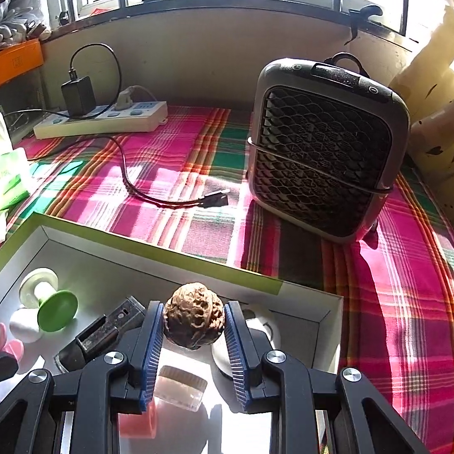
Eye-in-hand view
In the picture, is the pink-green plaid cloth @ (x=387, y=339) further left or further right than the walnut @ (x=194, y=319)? right
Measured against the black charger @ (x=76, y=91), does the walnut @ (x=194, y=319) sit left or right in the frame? right
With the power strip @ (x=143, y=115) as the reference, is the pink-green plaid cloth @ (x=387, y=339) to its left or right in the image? right
